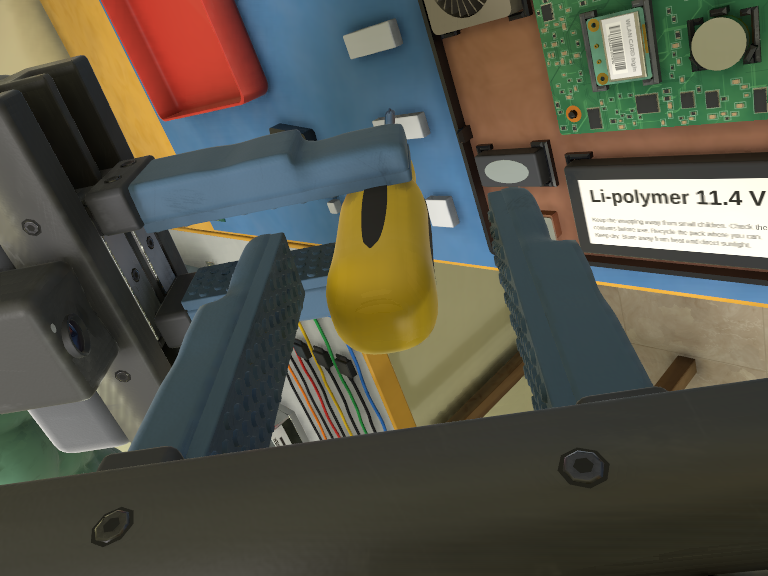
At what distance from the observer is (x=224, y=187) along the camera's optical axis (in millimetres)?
154

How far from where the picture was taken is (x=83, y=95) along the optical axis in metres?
0.165

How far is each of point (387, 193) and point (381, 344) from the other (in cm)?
4.3

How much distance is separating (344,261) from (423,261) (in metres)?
0.017

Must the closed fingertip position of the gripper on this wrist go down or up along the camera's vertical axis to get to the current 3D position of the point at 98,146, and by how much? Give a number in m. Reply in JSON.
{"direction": "up", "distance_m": 0.031}

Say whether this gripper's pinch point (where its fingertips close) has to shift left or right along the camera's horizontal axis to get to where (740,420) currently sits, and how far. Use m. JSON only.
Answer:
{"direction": "right", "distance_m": 0.033}

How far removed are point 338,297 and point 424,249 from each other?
24 mm

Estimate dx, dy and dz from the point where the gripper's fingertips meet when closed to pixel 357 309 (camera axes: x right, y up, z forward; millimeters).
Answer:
(-7, -15, -31)

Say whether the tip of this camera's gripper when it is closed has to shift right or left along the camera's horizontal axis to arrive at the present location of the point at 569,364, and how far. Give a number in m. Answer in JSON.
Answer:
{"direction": "right", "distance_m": 0.026}

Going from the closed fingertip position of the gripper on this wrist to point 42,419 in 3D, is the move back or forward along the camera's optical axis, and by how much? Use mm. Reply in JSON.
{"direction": "forward", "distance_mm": 31}

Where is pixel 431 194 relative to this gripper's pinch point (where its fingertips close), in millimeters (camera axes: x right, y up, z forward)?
(33, 58, 282)

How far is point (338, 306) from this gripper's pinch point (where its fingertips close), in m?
0.034

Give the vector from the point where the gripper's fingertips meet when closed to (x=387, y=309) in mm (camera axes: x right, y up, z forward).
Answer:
(-1, -15, -31)

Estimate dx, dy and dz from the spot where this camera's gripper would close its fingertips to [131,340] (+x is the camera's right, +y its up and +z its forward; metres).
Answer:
(-0.073, -0.026, 0.014)

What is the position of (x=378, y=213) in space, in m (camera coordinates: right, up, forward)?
(-0.001, 0.018, 0.141)

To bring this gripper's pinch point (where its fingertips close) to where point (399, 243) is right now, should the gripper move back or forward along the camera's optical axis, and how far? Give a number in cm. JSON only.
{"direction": "back", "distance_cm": 2.4}

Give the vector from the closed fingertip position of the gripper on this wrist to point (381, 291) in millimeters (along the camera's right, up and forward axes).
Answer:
(-2, -12, -32)

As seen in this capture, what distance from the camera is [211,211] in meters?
0.158

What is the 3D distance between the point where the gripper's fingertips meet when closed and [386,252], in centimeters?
2.8

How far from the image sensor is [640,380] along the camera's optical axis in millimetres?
82
